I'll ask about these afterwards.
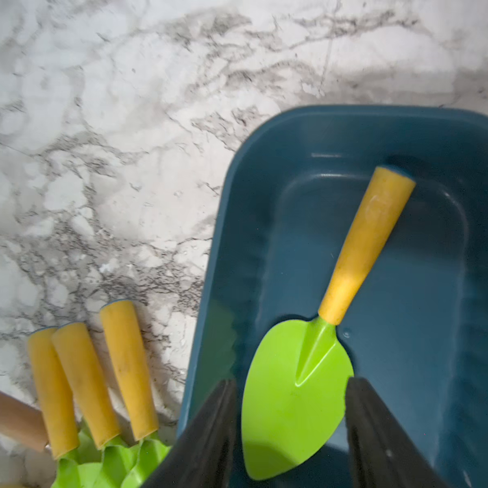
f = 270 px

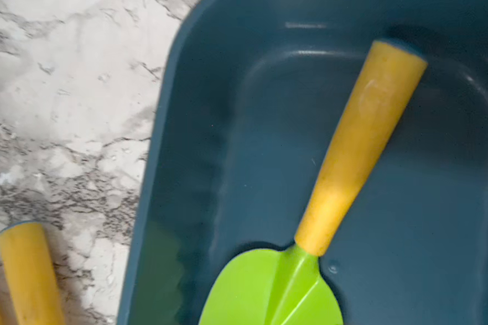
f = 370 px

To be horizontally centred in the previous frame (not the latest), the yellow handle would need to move left.
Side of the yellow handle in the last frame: right.
